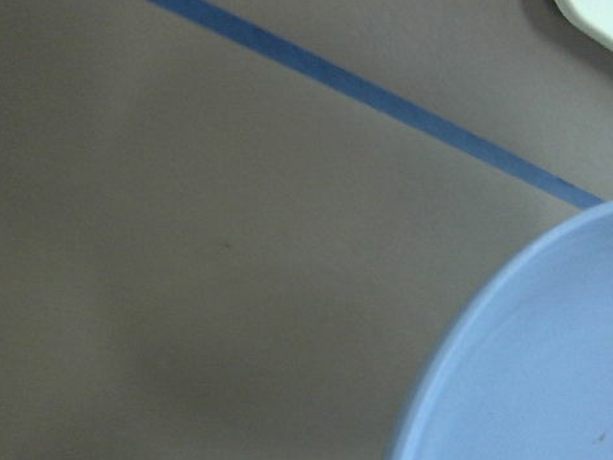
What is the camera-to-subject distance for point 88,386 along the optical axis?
22.9 cm

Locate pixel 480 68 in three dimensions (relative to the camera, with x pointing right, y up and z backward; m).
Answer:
(0.082, 0.076, -0.285)

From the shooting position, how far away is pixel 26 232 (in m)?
0.218

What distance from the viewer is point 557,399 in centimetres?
18.8

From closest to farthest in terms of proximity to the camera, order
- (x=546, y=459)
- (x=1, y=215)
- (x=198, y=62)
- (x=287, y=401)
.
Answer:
1. (x=546, y=459)
2. (x=1, y=215)
3. (x=198, y=62)
4. (x=287, y=401)

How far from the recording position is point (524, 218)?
0.302 metres

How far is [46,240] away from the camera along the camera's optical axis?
221 mm

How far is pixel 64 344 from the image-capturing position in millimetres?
225

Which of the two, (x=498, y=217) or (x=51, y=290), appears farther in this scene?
(x=498, y=217)

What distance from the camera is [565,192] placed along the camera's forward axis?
310 millimetres

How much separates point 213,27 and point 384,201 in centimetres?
10.2

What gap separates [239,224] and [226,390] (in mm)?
69

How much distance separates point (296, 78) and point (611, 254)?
138mm

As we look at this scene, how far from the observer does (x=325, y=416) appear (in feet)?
0.876

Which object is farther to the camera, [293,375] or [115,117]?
[293,375]

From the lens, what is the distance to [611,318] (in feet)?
0.644

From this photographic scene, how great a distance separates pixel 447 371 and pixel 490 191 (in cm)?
14.5

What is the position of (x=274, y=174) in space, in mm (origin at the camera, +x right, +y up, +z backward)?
(-13, 23, -251)

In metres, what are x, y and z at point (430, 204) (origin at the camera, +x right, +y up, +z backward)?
(0.058, 0.012, -0.280)

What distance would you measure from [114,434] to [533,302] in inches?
6.44

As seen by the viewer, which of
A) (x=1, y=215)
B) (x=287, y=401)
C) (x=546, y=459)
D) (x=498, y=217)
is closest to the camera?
(x=546, y=459)

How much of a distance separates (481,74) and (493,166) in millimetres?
44

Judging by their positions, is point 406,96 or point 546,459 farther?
point 406,96
